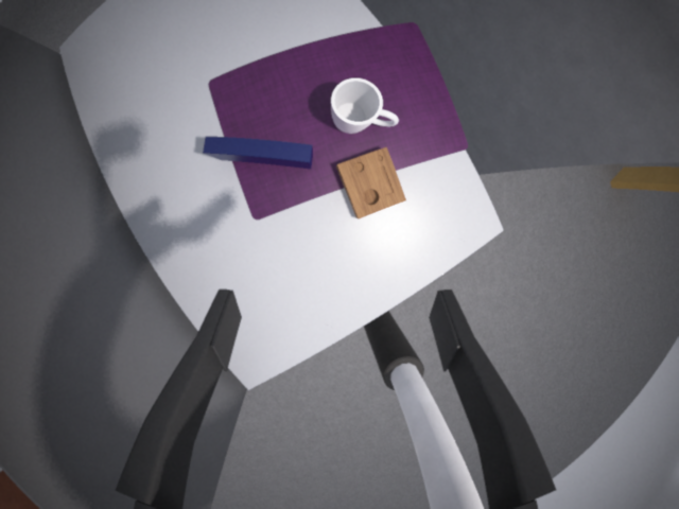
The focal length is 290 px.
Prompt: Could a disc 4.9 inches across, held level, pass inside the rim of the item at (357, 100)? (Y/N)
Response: N.

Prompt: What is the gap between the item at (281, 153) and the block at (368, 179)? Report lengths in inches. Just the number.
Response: 1.7

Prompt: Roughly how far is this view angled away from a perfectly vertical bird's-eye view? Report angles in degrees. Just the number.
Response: 12

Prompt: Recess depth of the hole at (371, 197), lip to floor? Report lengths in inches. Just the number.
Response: 0.5

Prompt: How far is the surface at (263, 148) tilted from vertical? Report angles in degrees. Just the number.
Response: 90

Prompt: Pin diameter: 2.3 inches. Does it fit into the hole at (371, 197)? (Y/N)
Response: N.

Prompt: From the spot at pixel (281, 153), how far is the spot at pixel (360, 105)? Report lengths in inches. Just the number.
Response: 7.3

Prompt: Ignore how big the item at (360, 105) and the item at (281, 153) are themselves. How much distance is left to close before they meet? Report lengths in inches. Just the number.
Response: 2.3

